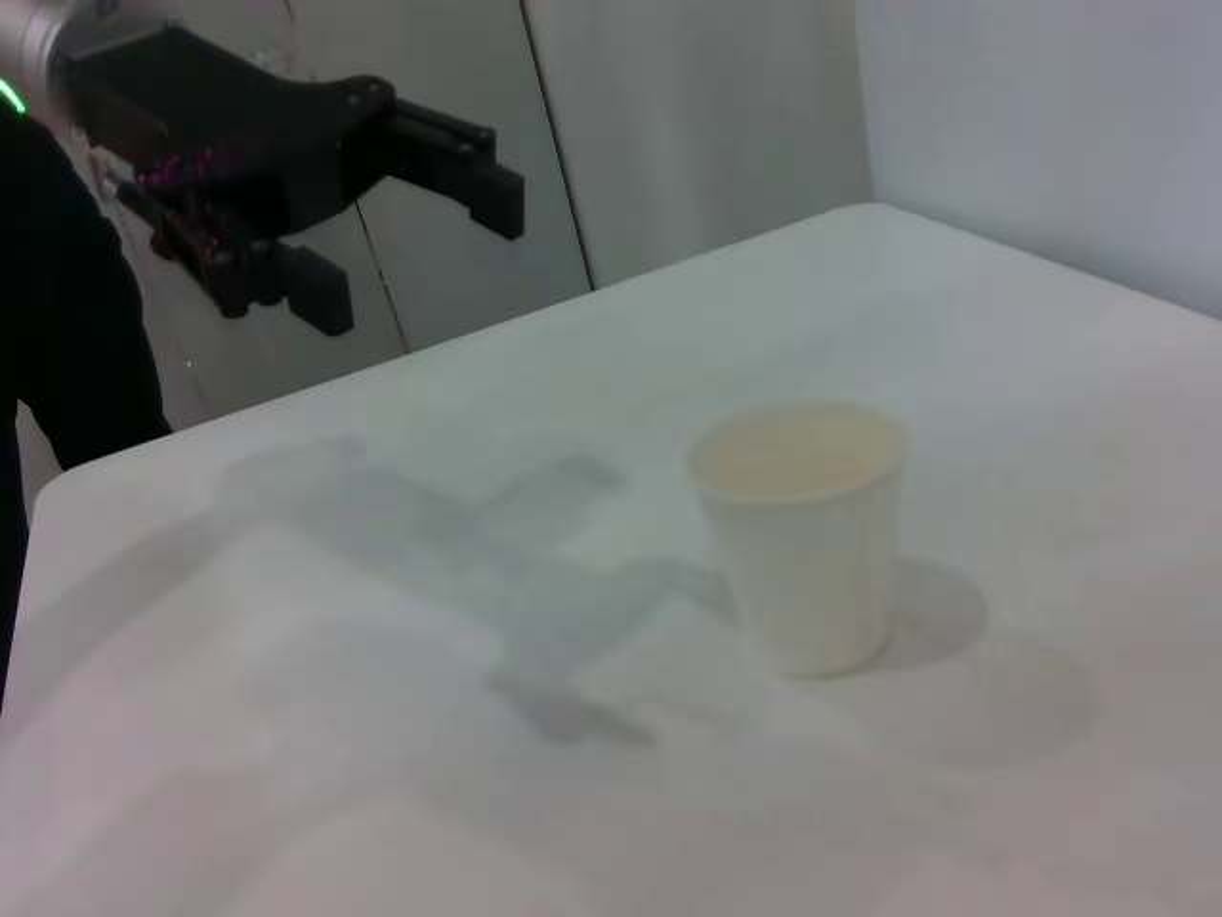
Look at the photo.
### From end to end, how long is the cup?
95mm.

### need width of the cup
57mm.

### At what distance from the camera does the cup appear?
366mm.

